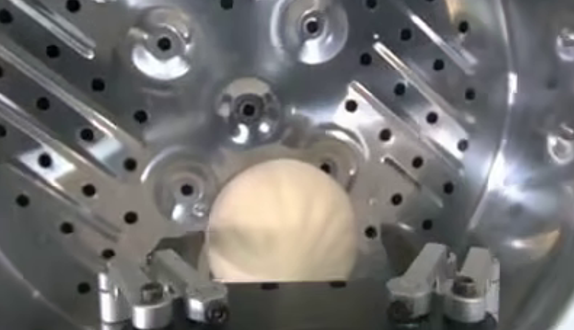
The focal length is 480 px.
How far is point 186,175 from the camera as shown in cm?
24.1

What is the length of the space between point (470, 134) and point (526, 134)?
27 millimetres

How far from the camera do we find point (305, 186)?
9.37 inches

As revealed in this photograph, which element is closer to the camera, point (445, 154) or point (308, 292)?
point (308, 292)

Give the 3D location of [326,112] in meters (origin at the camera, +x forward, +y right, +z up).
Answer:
(0.244, 0.020, 0.027)

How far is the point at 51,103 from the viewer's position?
22.3 cm

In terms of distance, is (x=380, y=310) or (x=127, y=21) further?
(x=127, y=21)

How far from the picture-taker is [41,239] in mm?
239

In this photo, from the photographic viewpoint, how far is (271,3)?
22.6 centimetres

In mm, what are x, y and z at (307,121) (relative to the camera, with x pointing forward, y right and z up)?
(243, 10, 22)

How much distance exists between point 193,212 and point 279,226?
0.151 feet

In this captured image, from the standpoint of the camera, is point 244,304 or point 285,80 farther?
point 285,80

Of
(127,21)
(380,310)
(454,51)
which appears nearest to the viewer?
(380,310)

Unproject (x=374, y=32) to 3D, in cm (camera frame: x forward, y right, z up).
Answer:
(23.8, 4.4, 6.6)

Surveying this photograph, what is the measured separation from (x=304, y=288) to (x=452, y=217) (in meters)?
0.136

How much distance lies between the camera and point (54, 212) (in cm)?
23.8

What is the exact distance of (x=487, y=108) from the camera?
255 millimetres

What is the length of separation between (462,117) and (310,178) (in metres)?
0.089

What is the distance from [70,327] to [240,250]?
0.310ft

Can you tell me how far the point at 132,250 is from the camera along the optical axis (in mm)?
247

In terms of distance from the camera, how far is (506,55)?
249mm

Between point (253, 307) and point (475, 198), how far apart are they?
0.162m

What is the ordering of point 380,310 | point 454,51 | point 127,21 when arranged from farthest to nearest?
point 454,51, point 127,21, point 380,310
